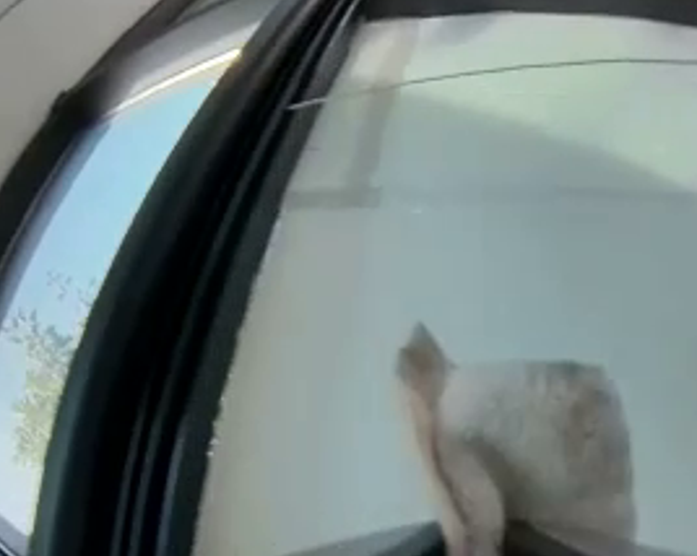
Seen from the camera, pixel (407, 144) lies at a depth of 14.8in.
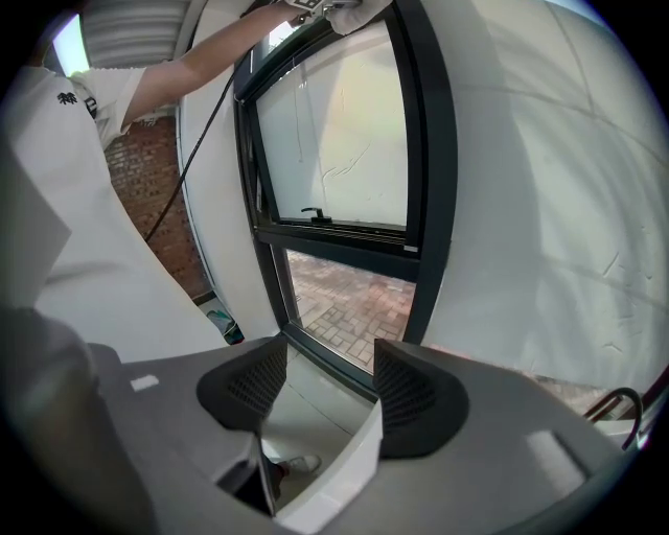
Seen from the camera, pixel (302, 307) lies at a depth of 64.6in.
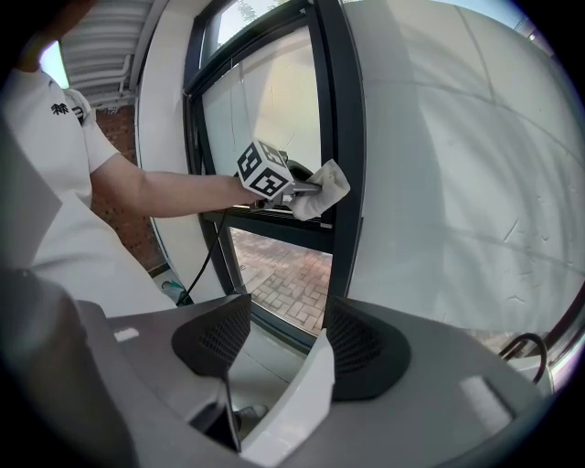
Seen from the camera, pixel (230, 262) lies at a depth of 41.5in.
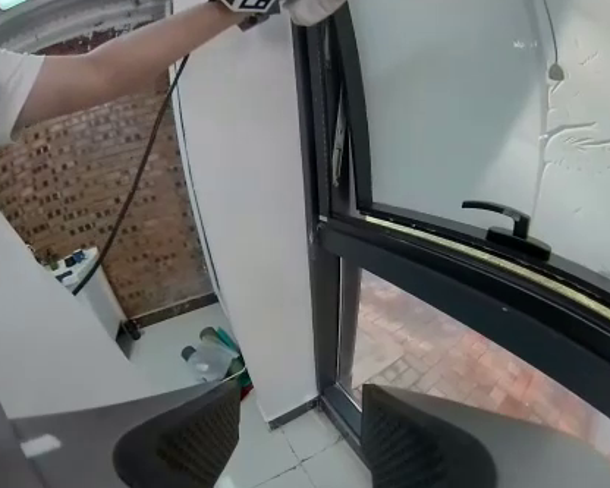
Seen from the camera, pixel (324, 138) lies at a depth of 18.4in.
